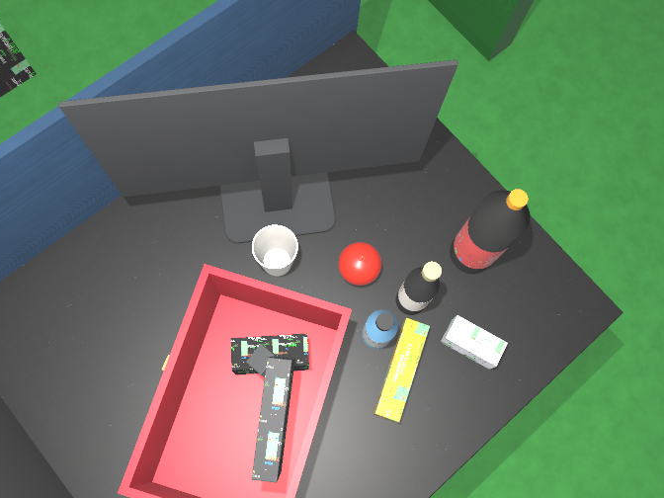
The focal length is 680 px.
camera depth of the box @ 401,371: 1.24 m
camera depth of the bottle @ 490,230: 1.11 m
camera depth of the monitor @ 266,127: 1.05 m
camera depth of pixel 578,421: 2.04 m
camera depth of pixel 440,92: 1.02 m
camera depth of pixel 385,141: 1.17 m
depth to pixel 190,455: 1.22 m
